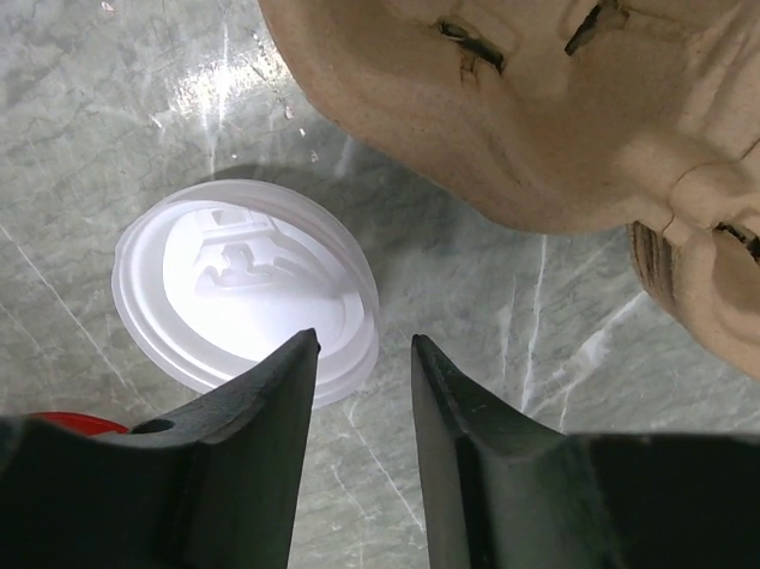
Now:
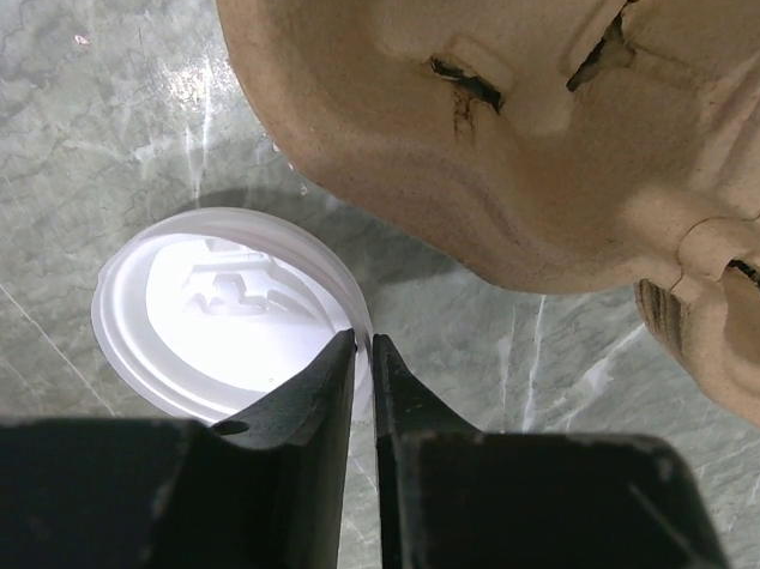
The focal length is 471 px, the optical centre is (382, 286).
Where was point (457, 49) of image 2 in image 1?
[462, 11]
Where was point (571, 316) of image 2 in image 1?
[569, 287]
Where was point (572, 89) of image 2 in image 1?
[570, 53]
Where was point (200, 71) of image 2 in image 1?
[219, 38]
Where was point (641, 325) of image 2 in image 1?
[637, 293]
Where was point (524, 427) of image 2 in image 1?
[523, 399]
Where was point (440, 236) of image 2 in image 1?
[447, 173]
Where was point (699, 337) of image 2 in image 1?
[689, 279]
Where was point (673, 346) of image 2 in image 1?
[665, 296]
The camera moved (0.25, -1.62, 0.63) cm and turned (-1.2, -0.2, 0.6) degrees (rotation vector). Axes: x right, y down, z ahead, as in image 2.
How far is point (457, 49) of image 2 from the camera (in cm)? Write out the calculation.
In image 1: (462, 11)
Lens distortion: small
Without the rotation = (462, 11) rotated by (1.2, 0.2, -0.6) degrees = (462, -3)
Disparity in y = -3 - 49 = -52 px
Pixels from centre = -3 - 286 = -289 px
Depth = (focal length · move down - pixels from centre · move ahead) / disparity = (471 · (-1.62) - (-289) · 0.63) / (-52) = (-763.02 - (-182.07)) / (-52) = -580.95 / (-52) = 11.2 cm
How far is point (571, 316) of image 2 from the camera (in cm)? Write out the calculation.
In image 1: (569, 287)
Lens distortion: small
Without the rotation = (569, 287) rotated by (1.2, 0.2, -0.6) degrees = (571, 275)
Disparity in y = 275 - 316 = -41 px
Pixels from centre = 275 - 286 = -11 px
Depth = (focal length · move down - pixels from centre · move ahead) / disparity = (471 · (-1.62) - (-11) · 0.63) / (-41) = (-763.02 - (-6.93)) / (-41) = -756.09 / (-41) = 18.4 cm
